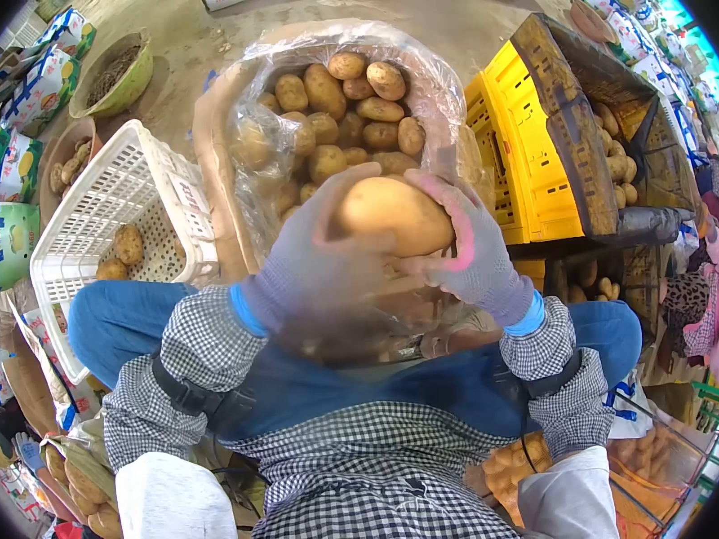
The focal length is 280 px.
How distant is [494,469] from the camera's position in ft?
2.01

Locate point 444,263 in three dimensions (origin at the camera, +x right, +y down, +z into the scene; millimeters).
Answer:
(75, -5, 237)

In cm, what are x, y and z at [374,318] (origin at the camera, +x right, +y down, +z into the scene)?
(2.1, 7.0, 39.5)

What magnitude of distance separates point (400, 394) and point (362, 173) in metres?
0.31

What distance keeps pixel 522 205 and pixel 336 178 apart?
435 millimetres

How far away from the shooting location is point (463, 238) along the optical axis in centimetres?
22.8

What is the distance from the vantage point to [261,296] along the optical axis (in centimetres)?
21.4

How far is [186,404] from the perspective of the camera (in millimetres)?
197

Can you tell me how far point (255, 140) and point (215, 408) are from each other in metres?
0.40

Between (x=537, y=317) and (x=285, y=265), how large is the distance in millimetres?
245

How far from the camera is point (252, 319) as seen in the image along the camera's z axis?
0.21m

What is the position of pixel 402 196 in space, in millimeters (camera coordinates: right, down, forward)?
(36, -60, 219)

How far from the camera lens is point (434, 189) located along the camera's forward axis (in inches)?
8.77

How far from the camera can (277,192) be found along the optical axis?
1.462 ft

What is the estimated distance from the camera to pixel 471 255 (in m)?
0.23

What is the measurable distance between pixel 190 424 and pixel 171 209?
0.31 m

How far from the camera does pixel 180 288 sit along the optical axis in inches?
11.58
